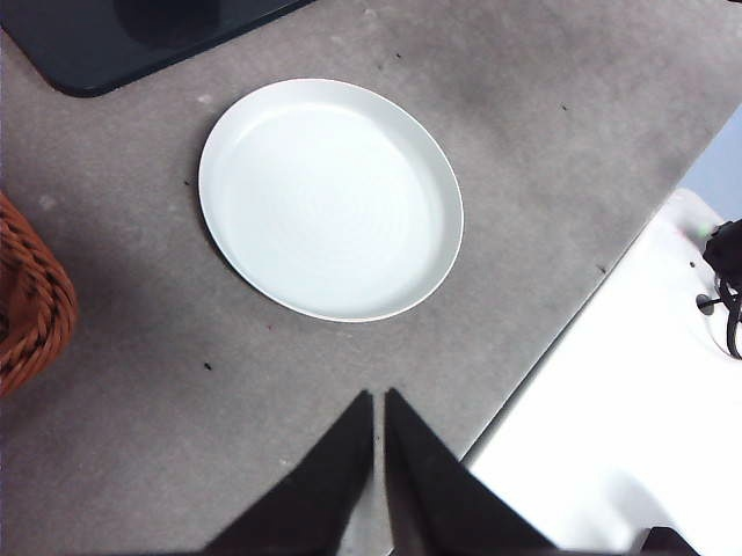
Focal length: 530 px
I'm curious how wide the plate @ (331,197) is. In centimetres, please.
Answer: 18.6 cm
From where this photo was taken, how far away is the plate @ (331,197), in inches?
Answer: 14.7 in
